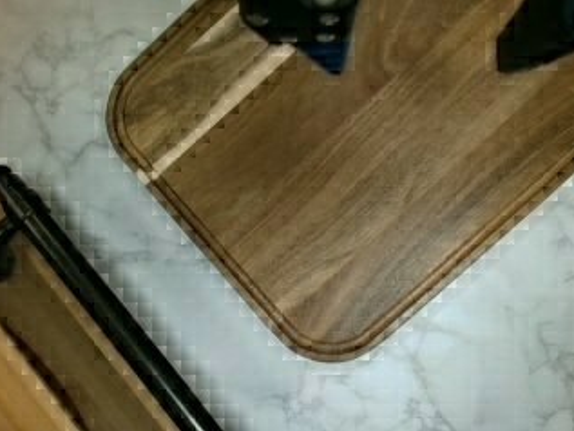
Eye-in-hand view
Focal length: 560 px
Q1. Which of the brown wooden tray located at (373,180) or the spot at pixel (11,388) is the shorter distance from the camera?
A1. the spot at pixel (11,388)

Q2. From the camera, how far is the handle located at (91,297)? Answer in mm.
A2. ~387 mm

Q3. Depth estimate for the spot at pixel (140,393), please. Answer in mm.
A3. ~447 mm

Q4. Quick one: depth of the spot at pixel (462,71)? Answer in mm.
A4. ~442 mm

